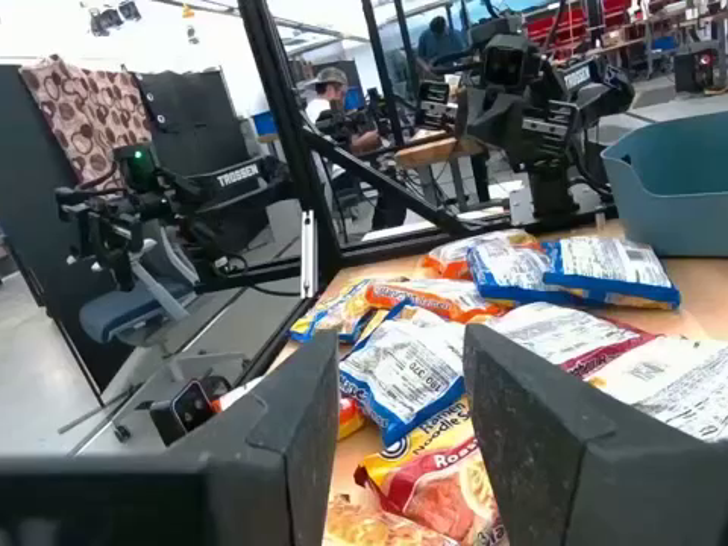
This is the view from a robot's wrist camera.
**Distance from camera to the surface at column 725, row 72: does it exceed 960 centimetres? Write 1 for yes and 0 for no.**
0

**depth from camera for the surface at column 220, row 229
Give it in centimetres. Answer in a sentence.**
The range from the camera to the surface at column 220, row 229 is 90.3 centimetres.

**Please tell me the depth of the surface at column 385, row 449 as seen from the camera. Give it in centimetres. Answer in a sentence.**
From the lens, the surface at column 385, row 449 is about 30.6 centimetres away.

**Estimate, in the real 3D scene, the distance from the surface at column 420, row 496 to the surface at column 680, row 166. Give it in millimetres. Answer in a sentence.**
The direct distance between the surface at column 420, row 496 and the surface at column 680, row 166 works out to 568 millimetres.

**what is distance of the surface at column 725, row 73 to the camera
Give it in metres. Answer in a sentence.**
The distance from the camera to the surface at column 725, row 73 is 4.003 metres.

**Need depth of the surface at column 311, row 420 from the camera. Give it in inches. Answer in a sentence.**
The surface at column 311, row 420 sits 2.8 inches from the camera.

